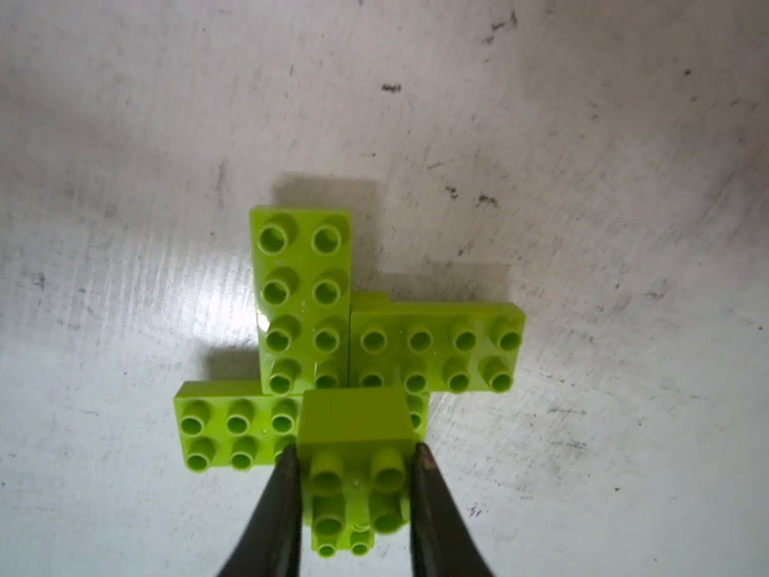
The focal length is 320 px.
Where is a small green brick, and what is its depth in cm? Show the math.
Pixel: (302, 239)
Endpoints: (255, 301), (349, 299)
Apparent size = √((349 − 255)² + (301 − 299)²) = 94 px
Real size ≈ 3.1 cm
Distance from the camera = focal length × real size / apparent size = 320 × 3.1 / 94 = 10.6 cm
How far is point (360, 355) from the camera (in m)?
0.12
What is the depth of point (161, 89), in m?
0.11
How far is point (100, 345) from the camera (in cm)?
13.0
